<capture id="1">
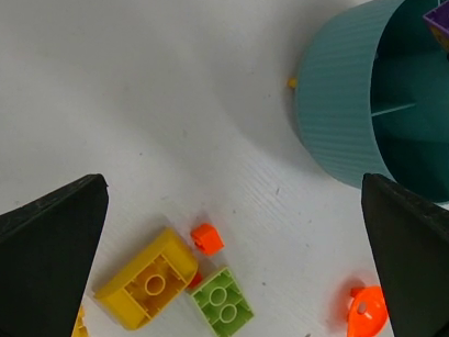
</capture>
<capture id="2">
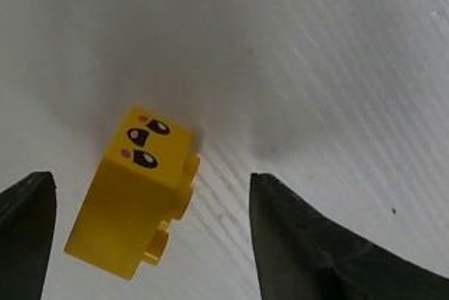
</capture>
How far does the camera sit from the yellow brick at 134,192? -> 5.3 inches from the camera.
